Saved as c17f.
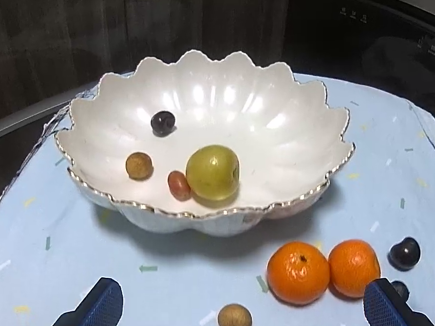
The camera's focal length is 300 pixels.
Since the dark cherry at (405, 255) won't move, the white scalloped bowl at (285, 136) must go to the right in the image to meet it.
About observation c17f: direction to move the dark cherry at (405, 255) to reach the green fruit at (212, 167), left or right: left
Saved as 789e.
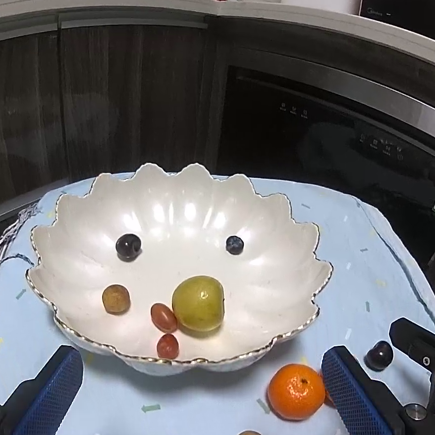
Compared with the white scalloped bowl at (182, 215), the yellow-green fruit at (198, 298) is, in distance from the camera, closer.
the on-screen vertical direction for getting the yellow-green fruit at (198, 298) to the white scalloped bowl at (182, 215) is up
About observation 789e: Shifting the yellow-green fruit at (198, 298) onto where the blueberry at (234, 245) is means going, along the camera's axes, 4.1 centimetres to the right, 5.0 centimetres up and 10.4 centimetres forward.
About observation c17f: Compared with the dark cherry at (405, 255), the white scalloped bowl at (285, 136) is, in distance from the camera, farther.
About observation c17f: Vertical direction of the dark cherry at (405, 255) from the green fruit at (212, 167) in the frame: down
